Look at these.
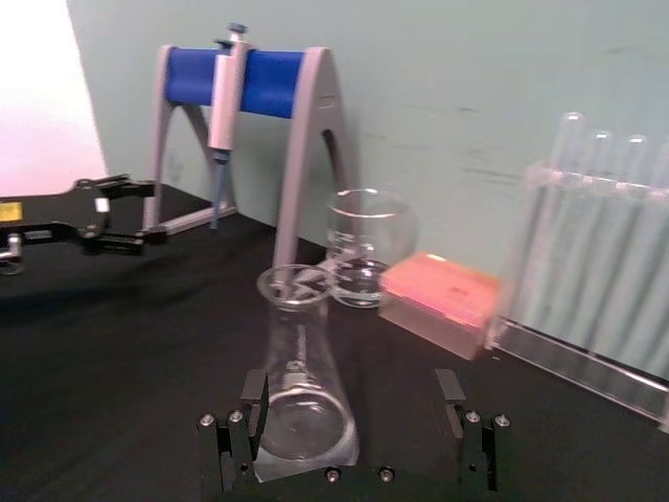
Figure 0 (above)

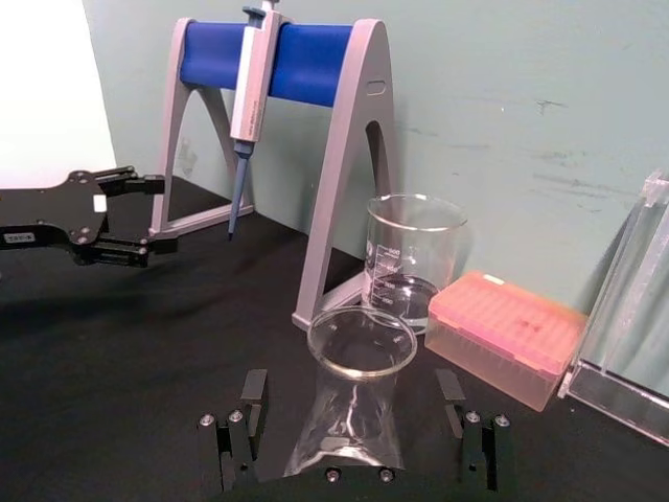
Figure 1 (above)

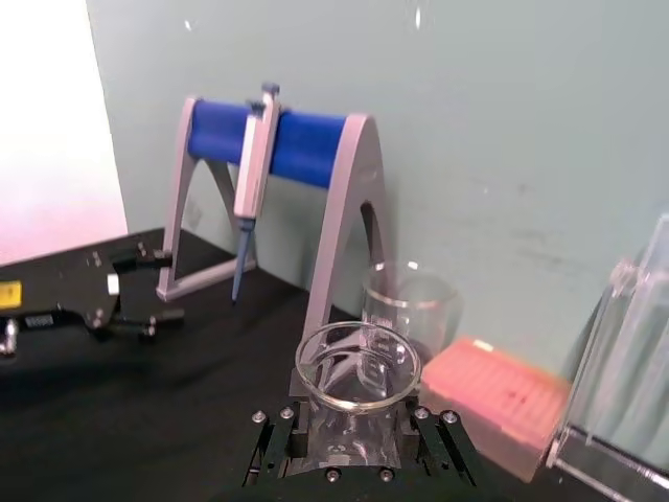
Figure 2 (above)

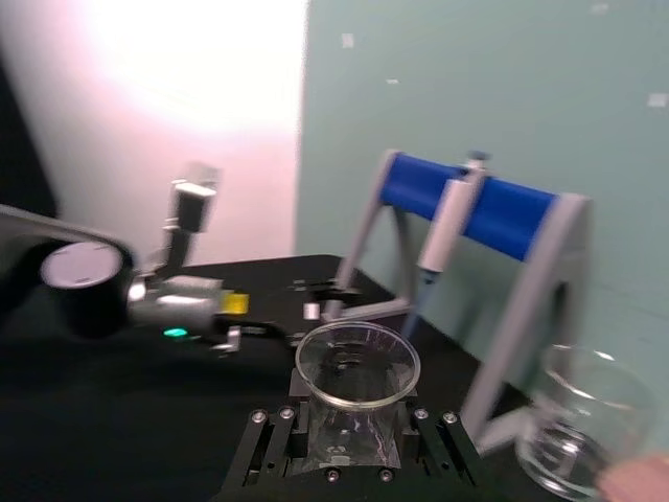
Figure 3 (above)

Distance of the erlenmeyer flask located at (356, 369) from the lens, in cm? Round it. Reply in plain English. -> The range from the camera to the erlenmeyer flask located at (356, 369) is 18 centimetres.
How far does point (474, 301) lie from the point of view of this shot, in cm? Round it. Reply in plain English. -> The camera is separated from point (474, 301) by 60 centimetres.
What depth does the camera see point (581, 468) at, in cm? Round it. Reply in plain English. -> Along the camera's viewing axis, point (581, 468) is 37 centimetres out.
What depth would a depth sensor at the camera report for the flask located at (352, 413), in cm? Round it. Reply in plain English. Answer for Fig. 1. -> Seen from the camera, the flask located at (352, 413) lies at a depth of 17 centimetres.
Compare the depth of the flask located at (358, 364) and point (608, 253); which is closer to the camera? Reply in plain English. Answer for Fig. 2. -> When the flask located at (358, 364) and point (608, 253) are compared by distance to the camera, the closer is the flask located at (358, 364).
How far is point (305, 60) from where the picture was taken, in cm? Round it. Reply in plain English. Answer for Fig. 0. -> The picture puts point (305, 60) at a depth of 41 centimetres.
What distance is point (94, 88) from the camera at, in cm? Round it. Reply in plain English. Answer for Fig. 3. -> The camera sees point (94, 88) at a depth of 88 centimetres.
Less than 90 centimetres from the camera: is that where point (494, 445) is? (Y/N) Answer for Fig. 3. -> Y
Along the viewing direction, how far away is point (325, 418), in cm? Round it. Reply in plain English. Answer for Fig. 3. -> Point (325, 418) appears at a camera distance of 15 centimetres.
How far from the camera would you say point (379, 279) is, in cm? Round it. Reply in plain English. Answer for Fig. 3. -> The distance from the camera to point (379, 279) is 82 centimetres.
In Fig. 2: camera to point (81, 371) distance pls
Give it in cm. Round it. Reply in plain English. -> Point (81, 371) sits 44 centimetres from the camera.
